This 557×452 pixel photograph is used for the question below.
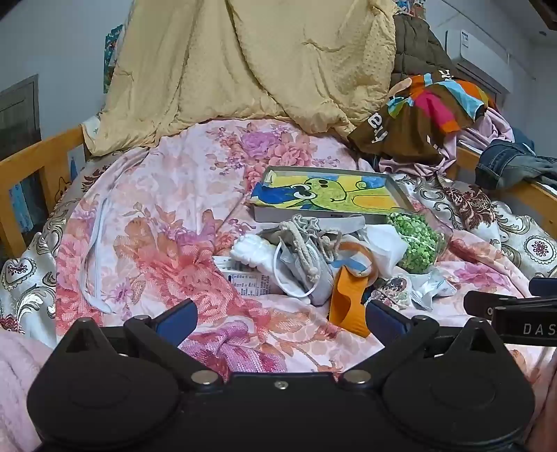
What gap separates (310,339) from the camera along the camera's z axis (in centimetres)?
26.6

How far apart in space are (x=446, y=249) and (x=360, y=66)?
755mm

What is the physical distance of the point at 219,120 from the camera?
2.553 ft

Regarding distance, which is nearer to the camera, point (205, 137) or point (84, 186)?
point (84, 186)

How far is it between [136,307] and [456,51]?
1997 mm

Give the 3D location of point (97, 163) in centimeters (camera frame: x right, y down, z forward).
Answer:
(-50.3, -21.1, 55.9)

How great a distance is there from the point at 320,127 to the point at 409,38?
1.848ft

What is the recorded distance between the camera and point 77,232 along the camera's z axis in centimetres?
27.4

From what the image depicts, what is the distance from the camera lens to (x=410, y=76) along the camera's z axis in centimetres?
74.2

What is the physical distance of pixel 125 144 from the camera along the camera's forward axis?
62.8 centimetres

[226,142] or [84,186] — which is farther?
[226,142]

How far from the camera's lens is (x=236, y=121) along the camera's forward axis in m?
0.79

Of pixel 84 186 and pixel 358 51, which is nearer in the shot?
pixel 84 186

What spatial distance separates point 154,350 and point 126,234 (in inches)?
11.14

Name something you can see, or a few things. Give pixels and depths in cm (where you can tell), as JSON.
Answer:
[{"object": "yellow quilt", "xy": [244, 63], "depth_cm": 84.8}, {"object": "wooden rail", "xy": [536, 198]}, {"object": "pink floral bedspread", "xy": [167, 223], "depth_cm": 42.0}, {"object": "orange strap", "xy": [348, 299], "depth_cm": 29.1}, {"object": "multicoloured bag", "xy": [428, 108], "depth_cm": 62.7}, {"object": "grey drawstring pouch", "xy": [306, 250], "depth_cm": 30.3}]

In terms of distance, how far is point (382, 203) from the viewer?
61.0 centimetres

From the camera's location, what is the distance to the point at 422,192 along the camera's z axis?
60.8 centimetres

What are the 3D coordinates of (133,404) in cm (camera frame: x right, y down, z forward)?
(-3.3, 3.7, 4.3)
